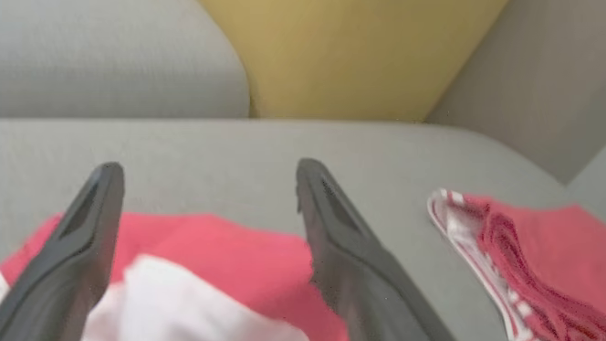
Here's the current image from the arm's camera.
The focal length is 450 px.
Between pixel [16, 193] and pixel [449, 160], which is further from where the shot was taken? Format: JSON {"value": "pixel [449, 160]"}
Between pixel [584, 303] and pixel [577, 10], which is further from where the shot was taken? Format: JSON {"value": "pixel [577, 10]"}
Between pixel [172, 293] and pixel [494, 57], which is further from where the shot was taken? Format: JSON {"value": "pixel [494, 57]"}
